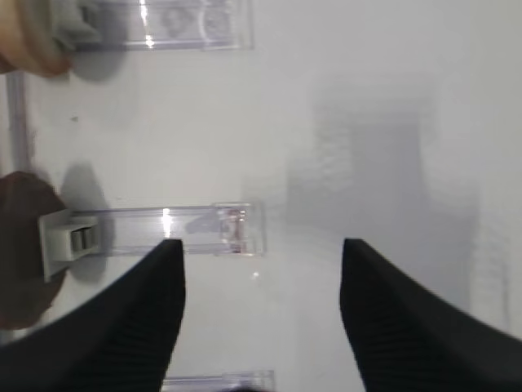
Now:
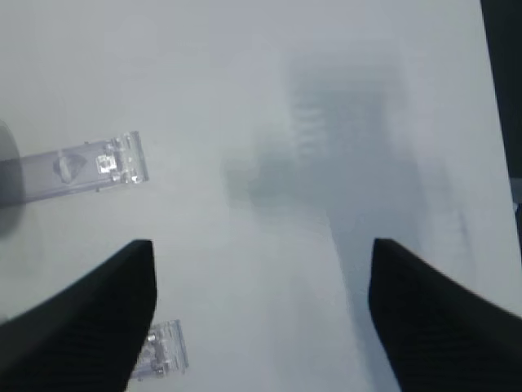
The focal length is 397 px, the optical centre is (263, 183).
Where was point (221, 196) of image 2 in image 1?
[324, 78]
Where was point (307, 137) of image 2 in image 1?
[424, 30]
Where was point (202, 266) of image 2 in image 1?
[291, 148]
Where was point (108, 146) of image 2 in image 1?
[220, 6]
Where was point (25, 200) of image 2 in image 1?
[128, 47]
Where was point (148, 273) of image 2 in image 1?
on the gripper
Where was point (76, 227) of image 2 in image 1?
[173, 84]
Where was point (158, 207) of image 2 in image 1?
[258, 79]
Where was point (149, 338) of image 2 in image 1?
[225, 212]
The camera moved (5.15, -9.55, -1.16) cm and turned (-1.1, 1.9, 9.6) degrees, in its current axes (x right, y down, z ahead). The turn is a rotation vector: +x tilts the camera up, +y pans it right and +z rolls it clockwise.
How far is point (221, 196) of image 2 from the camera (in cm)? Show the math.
Match in image 1: (324, 78)
Lens distortion: small
Corrected for the turn = (324, 78) rotated by (1.1, -1.9, -9.6) degrees = (292, 63)
Shift in y = 63 − 196 = -133 px
Pixels from centre = 63 − 183 = -120 px
Depth = (focal length × move down − pixels from centre × move ahead) / shift = (397 × (-9.55) − (-120) × (-1.16)) / (-133) = (-3791.35 − 139.2) / (-133) = -3930.55 / (-133) = 29.6 cm
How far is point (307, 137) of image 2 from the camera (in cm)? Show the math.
Match in image 1: (424, 30)
Lens distortion: small
Corrected for the turn = (424, 30) rotated by (1.1, -1.9, -9.6) degrees = (382, -1)
Shift in y = -1 − 137 = -138 px
Pixels from centre = -1 − 183 = -184 px
Depth = (focal length × move down − pixels from centre × move ahead) / shift = (397 × (-9.55) − (-184) × (-1.16)) / (-138) = (-3791.35 − 213.44) / (-138) = -4004.79 / (-138) = 29.0 cm
